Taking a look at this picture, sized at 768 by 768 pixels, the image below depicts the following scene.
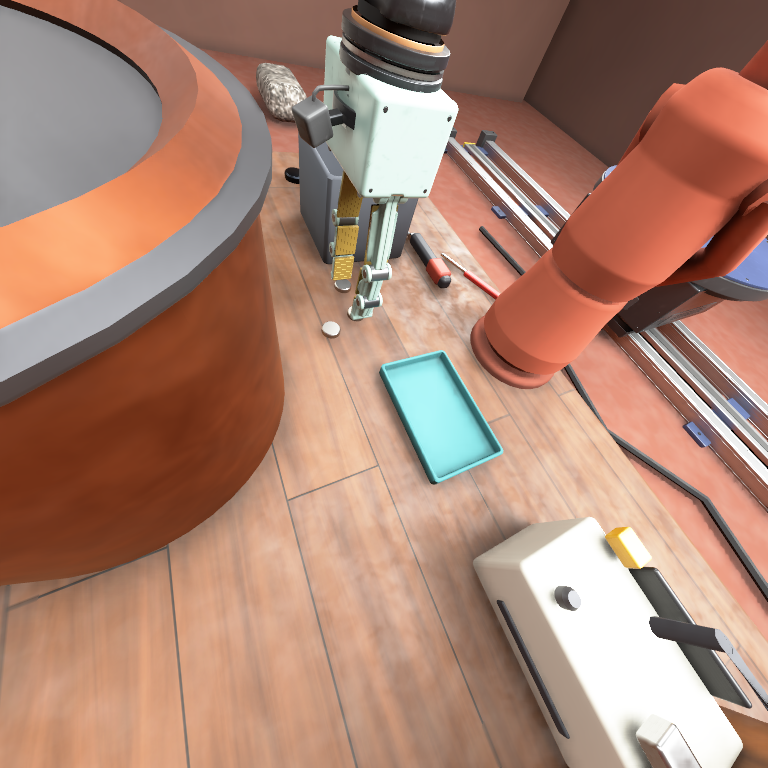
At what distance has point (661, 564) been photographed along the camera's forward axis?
0.472m

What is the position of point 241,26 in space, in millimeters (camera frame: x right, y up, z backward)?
(-588, 1475, -1189)

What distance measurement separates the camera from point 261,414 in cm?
33.8

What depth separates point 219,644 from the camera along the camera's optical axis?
1.031ft

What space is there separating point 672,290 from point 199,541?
40.02 inches

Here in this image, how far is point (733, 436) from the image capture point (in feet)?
2.231

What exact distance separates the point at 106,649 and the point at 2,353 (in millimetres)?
380

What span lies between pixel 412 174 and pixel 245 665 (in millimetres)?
535

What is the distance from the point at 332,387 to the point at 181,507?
0.267m

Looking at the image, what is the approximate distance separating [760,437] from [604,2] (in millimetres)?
2223

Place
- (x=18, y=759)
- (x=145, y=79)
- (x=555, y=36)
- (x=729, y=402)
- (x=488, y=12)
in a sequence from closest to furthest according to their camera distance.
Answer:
(x=145, y=79) → (x=18, y=759) → (x=729, y=402) → (x=488, y=12) → (x=555, y=36)

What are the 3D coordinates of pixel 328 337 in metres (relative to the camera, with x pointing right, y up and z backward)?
(-0.105, 0.088, -0.547)

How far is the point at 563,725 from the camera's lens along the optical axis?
0.310 meters

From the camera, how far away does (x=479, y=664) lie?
14.00 inches

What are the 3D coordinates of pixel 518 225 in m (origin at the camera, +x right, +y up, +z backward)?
(0.469, 0.553, -1.005)

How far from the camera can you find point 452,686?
13.38 inches

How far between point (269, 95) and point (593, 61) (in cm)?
182.0

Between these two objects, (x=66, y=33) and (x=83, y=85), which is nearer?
(x=83, y=85)

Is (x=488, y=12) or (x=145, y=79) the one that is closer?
(x=145, y=79)

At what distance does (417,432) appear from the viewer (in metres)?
0.486

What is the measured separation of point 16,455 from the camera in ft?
0.417

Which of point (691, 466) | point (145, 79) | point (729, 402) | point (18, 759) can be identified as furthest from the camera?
point (729, 402)

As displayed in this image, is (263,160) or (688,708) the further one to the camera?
(688,708)
